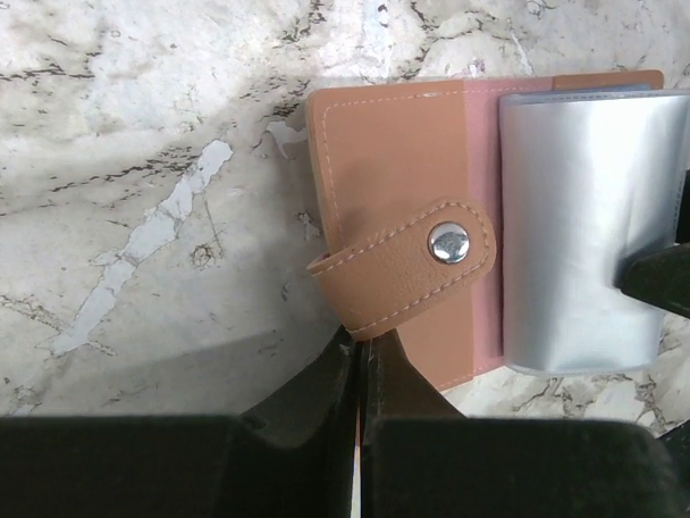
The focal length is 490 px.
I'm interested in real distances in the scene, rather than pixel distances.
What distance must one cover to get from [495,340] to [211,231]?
0.109 metres

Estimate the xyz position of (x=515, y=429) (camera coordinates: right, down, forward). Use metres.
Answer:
(0.012, 0.012, 0.032)

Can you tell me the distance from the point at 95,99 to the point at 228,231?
41mm

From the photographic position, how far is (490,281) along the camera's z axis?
17.3cm

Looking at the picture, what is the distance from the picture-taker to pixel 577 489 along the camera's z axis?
29 millimetres

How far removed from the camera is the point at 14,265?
0.372 ft

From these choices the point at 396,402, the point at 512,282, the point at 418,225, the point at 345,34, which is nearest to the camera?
the point at 396,402

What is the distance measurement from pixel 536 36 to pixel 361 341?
12.4cm

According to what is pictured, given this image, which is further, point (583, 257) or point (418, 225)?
point (583, 257)

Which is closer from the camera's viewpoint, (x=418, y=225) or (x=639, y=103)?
(x=418, y=225)

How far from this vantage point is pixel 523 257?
6.36 inches

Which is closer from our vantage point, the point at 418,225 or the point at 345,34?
the point at 418,225

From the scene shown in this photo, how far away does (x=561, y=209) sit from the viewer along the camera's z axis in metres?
0.151

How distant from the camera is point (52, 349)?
120 millimetres

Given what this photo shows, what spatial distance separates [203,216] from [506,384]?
13.5 cm

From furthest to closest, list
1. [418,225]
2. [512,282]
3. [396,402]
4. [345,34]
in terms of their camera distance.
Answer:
1. [512,282]
2. [345,34]
3. [418,225]
4. [396,402]

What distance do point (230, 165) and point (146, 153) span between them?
20 millimetres

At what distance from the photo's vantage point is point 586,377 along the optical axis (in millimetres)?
218

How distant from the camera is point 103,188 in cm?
11.8

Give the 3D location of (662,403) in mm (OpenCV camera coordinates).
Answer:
(177, 81, 256)

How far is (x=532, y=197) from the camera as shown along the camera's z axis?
0.154 metres

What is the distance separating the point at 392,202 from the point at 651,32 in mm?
147

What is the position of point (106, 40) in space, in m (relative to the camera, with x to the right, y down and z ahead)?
(-0.052, -0.048, 0.112)
